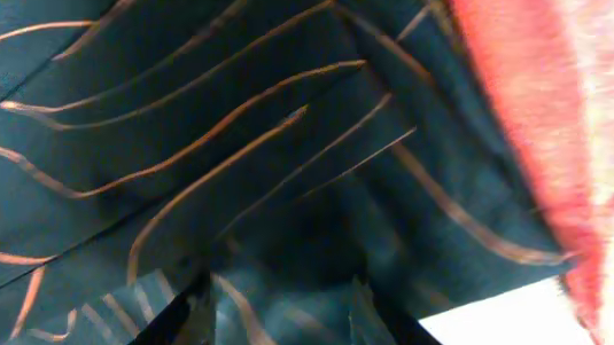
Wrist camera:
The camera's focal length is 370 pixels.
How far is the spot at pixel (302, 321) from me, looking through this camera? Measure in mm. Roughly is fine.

98mm

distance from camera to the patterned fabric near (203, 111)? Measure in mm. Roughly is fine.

82mm

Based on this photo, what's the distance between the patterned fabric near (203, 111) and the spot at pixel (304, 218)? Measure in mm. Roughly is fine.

34mm

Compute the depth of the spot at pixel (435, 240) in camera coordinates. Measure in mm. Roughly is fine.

90mm

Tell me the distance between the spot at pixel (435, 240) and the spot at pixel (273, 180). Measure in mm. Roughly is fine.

41mm

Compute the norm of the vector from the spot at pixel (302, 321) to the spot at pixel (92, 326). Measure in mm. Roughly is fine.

56mm

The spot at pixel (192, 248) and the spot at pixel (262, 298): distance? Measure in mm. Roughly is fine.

22mm

